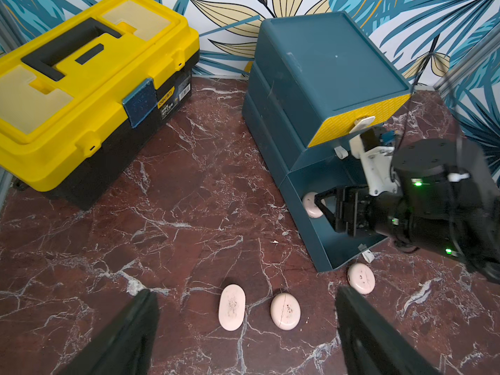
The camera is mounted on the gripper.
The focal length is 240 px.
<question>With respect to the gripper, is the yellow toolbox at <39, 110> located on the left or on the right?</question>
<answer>Left.</answer>
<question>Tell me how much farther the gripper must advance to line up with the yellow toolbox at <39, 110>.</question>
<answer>Approximately 229 millimetres.</answer>
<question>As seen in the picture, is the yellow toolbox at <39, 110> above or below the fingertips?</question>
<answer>Above.</answer>
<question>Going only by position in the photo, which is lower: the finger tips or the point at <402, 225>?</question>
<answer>The finger tips.</answer>
